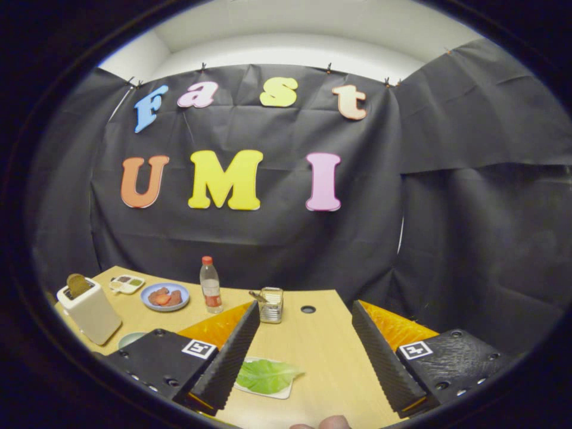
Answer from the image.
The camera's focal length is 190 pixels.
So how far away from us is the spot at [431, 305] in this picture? The camera is 55 cm from the spot at [431, 305].
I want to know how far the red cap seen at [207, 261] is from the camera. That's 55 cm.
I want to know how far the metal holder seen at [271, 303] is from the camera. I'd say 56 cm.
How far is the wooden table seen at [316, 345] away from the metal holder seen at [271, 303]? ~22 cm
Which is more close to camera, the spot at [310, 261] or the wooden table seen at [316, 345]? It looks like the wooden table seen at [316, 345] is nearer.
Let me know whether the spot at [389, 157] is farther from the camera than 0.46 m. Yes.
